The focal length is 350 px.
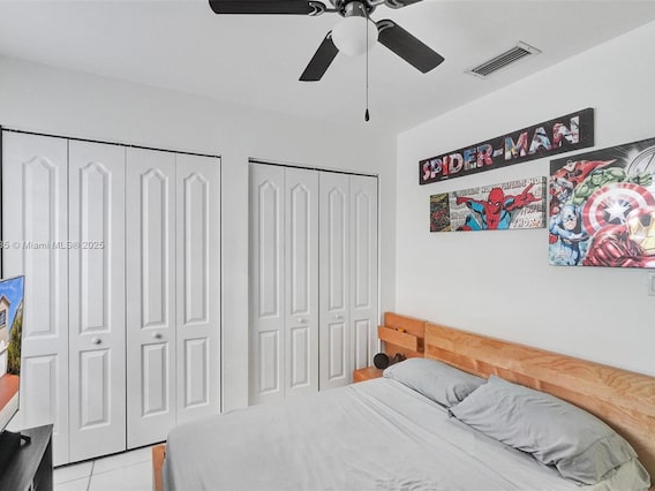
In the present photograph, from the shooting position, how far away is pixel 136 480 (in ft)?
7.29

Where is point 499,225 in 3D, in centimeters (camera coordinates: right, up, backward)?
(122, 14, -250)

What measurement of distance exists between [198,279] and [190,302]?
185 mm

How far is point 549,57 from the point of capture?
2104mm

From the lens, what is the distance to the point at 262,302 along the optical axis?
3.00m

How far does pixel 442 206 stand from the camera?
2.99m

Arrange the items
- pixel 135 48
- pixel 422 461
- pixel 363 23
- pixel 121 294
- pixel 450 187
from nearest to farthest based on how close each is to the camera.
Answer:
pixel 363 23, pixel 422 461, pixel 135 48, pixel 121 294, pixel 450 187

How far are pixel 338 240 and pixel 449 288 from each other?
42.1 inches

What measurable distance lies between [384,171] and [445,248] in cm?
102

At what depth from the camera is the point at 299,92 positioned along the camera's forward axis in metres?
2.62

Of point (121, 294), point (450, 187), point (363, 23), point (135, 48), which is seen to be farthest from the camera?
point (450, 187)

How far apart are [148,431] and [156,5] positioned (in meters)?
2.71

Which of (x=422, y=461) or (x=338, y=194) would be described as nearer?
(x=422, y=461)

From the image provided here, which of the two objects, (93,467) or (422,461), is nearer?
(422,461)

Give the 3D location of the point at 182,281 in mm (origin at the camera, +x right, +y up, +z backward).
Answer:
(-1103, -276, -2672)

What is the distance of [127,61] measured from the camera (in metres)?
2.20

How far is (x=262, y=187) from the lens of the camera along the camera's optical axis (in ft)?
9.84

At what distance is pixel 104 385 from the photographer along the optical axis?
2425 mm

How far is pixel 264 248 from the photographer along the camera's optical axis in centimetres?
301

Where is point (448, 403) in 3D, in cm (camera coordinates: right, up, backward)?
(74, -97, -217)

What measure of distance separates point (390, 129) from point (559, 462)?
280 cm

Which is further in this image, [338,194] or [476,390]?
[338,194]

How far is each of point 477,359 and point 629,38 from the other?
206 cm
